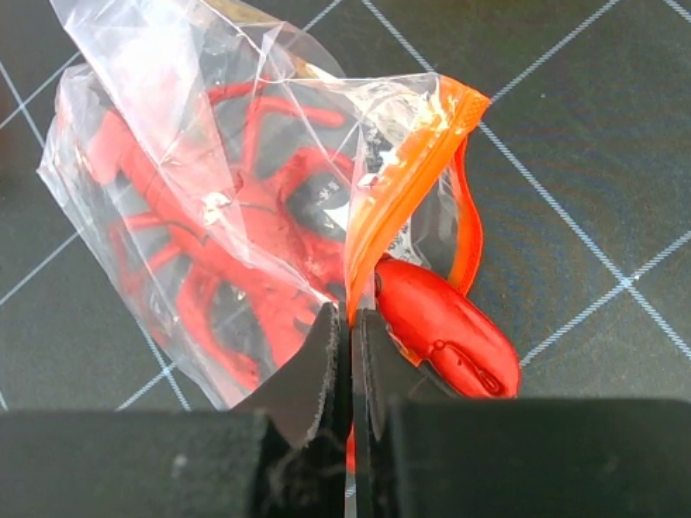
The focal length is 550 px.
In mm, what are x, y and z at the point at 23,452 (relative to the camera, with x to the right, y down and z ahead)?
(-19, 12, 33)

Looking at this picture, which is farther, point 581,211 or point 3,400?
point 3,400

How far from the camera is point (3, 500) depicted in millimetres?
32

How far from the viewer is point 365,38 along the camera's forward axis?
302mm

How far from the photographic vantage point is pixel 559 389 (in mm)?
241

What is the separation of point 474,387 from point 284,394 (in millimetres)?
155

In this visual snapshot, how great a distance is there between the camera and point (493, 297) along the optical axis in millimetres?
257

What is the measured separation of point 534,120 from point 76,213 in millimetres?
263

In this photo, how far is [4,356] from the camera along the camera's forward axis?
34.2 cm

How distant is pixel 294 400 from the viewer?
8.6 cm

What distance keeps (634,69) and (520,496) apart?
0.28 m

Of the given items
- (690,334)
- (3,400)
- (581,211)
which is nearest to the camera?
(690,334)

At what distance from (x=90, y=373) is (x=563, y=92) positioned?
297mm

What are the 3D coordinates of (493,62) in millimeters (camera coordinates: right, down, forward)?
(75, -100, 277)

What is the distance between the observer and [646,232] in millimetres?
241

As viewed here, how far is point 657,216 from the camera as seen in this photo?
24.0 cm

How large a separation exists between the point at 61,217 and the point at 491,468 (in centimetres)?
36.7

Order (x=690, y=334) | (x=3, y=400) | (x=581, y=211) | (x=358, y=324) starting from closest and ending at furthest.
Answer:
(x=358, y=324), (x=690, y=334), (x=581, y=211), (x=3, y=400)

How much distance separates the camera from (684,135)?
242mm

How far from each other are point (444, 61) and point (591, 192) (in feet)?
0.33

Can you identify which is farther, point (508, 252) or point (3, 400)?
point (3, 400)

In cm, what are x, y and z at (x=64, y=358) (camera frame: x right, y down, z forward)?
(-16.5, 5.8, 32.8)

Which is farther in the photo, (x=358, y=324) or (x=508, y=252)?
(x=508, y=252)
